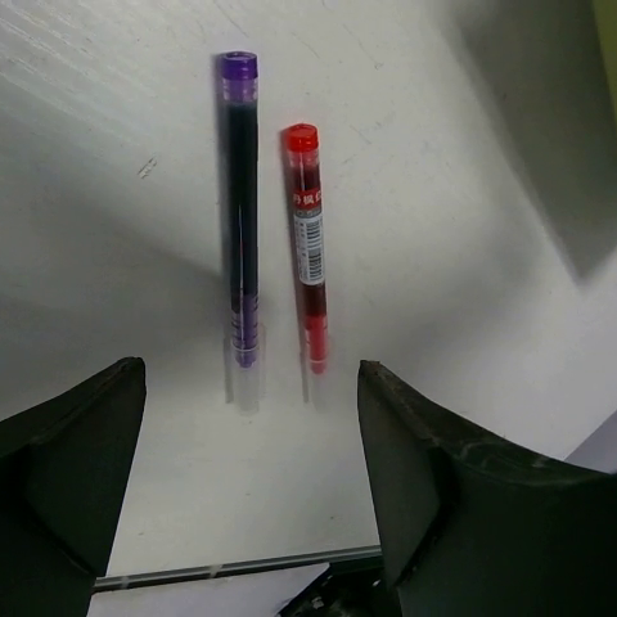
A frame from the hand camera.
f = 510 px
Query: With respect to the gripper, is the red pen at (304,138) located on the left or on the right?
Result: right
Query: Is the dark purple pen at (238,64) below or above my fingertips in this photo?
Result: Above
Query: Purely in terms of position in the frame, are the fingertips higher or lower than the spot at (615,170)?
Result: Lower
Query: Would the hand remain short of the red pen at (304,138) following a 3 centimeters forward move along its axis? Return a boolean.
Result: True
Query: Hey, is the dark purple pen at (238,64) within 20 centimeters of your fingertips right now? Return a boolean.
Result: True
